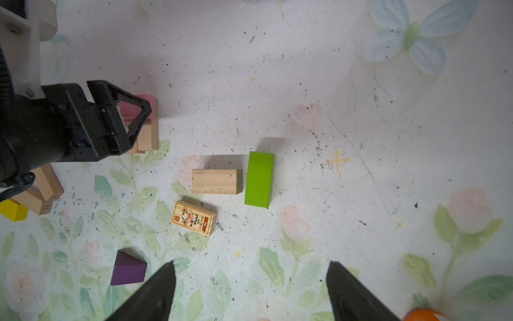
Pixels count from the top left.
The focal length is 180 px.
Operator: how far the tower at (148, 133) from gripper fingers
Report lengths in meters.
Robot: 0.245 m
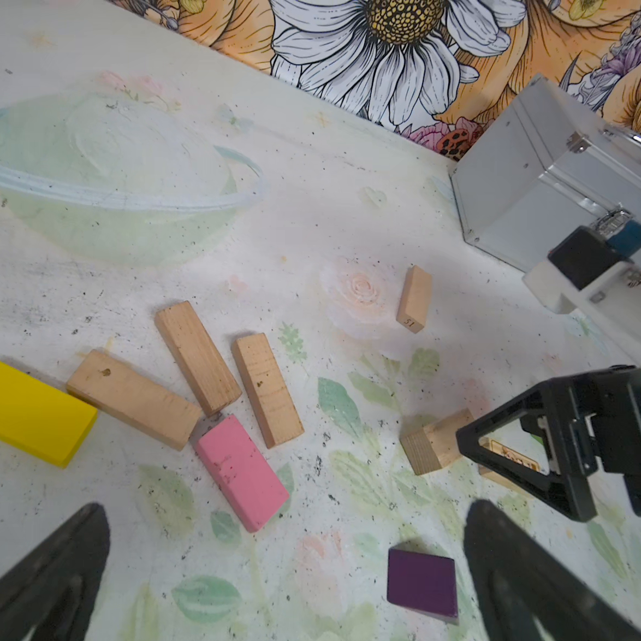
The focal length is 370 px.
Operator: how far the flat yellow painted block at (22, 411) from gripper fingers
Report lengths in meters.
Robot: 0.171 m
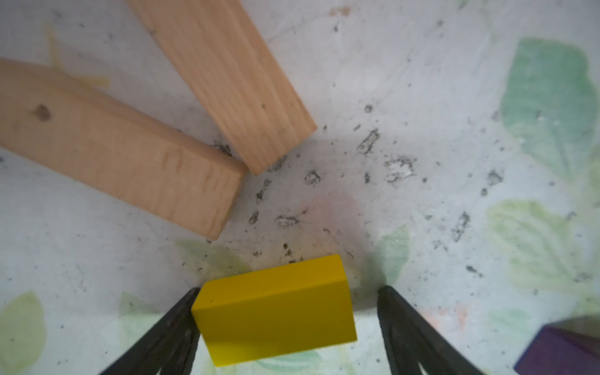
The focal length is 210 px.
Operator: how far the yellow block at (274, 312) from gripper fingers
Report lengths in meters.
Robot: 0.016 m
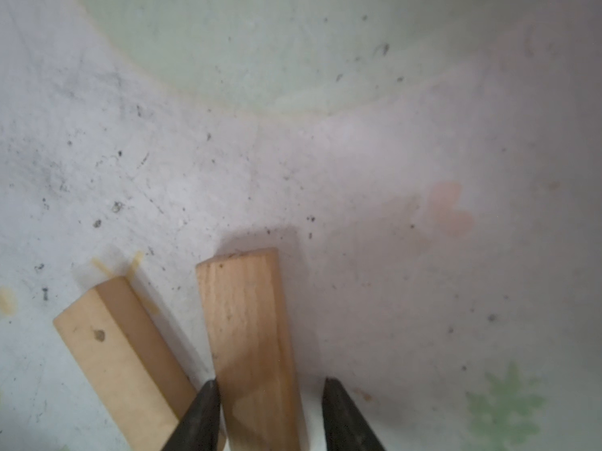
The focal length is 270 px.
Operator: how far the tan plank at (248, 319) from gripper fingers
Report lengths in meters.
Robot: 0.030 m
